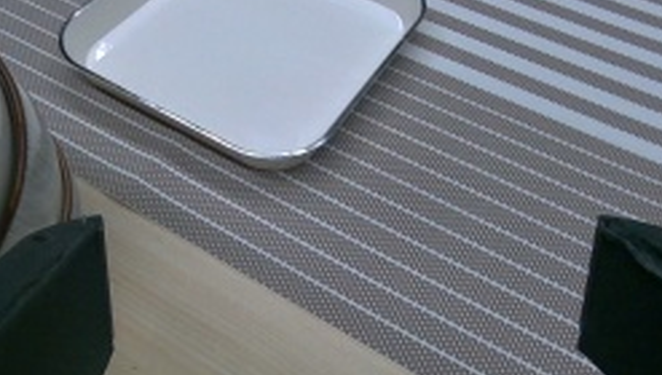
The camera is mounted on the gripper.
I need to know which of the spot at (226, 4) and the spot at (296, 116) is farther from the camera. The spot at (226, 4)
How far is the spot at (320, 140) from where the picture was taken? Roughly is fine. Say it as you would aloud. Twenty-five centimetres
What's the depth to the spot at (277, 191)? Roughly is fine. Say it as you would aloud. Twenty-six centimetres
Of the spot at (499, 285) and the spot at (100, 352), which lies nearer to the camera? The spot at (100, 352)
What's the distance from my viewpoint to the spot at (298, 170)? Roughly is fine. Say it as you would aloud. Twenty-seven centimetres
